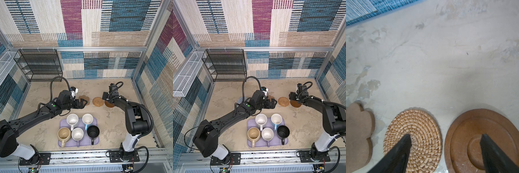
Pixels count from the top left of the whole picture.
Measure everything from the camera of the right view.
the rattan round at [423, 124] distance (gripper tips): 82 millimeters
